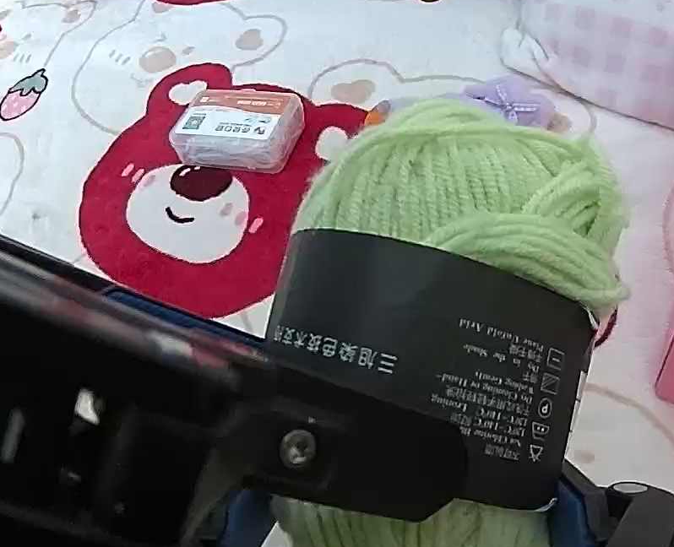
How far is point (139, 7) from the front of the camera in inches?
25.50

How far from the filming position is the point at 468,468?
3.73 inches

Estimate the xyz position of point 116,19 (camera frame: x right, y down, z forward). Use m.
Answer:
(-0.255, -0.290, 0.644)

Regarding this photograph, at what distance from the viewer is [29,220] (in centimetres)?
47.3

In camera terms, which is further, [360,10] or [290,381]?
[360,10]

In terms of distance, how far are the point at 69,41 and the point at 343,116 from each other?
1.273 ft

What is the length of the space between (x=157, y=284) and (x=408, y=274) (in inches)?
13.27

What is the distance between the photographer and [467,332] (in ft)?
0.315

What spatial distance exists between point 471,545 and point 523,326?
0.038 m

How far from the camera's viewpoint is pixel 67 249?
44.4 cm

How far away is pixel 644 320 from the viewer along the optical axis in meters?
0.323

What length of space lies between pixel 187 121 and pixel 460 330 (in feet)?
1.330

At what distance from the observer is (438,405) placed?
0.309 ft

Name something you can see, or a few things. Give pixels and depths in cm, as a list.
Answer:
- yarn ball (457, 182): 10.4 cm

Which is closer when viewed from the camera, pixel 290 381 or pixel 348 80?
pixel 290 381

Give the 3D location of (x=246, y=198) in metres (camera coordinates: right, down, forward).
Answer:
(-0.064, -0.053, 0.437)

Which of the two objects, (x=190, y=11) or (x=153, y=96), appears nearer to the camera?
(x=153, y=96)

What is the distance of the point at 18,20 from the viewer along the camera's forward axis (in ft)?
2.324
